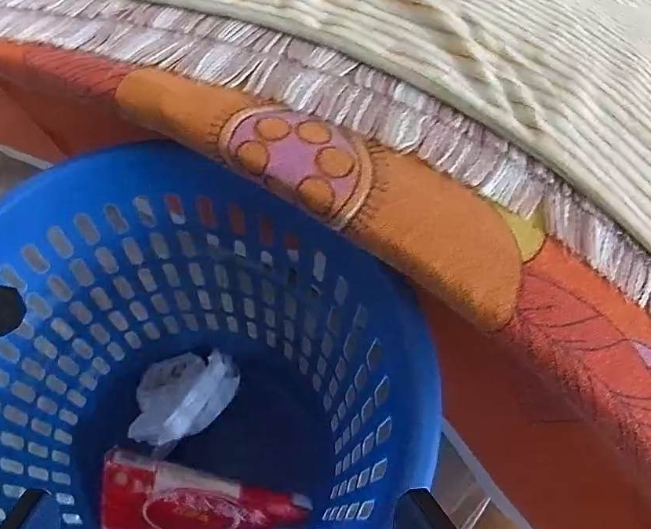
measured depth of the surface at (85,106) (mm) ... 218
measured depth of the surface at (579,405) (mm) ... 124
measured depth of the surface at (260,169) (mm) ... 150
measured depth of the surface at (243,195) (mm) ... 231
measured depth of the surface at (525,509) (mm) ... 240
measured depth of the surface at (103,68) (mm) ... 174
